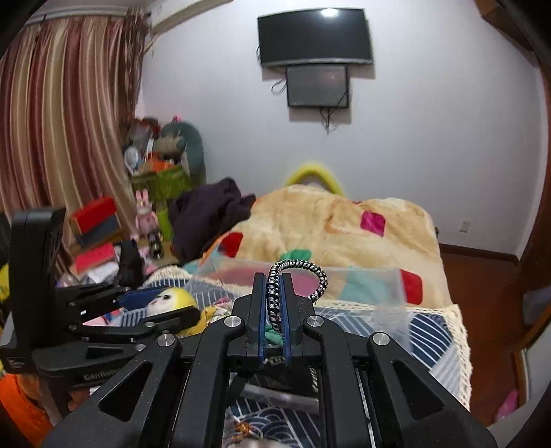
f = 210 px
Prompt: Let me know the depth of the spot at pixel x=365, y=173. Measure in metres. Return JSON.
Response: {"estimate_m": 1.300}

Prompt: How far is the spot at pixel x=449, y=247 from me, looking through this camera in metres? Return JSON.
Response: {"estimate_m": 1.239}

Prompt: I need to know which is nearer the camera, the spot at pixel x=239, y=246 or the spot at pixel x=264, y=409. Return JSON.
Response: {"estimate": "spot at pixel x=264, y=409"}

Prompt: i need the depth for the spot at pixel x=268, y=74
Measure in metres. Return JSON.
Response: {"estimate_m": 1.186}

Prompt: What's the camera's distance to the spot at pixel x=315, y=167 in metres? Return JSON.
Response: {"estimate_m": 1.411}

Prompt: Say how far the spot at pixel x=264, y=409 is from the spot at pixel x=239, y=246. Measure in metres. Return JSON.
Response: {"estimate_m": 0.511}

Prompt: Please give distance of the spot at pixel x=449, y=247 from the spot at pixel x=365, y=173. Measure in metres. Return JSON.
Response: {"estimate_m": 0.948}

